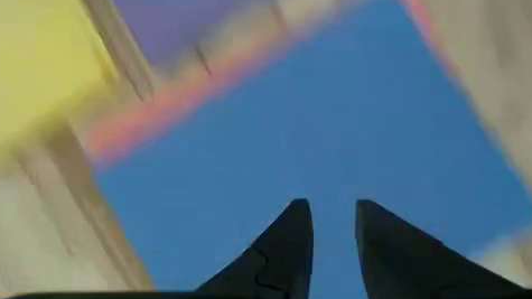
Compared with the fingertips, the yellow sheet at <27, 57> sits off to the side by 273 millimeters left.
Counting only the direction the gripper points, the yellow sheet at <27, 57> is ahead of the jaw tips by 256 millimeters.
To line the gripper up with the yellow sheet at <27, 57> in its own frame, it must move 22 millimeters up.
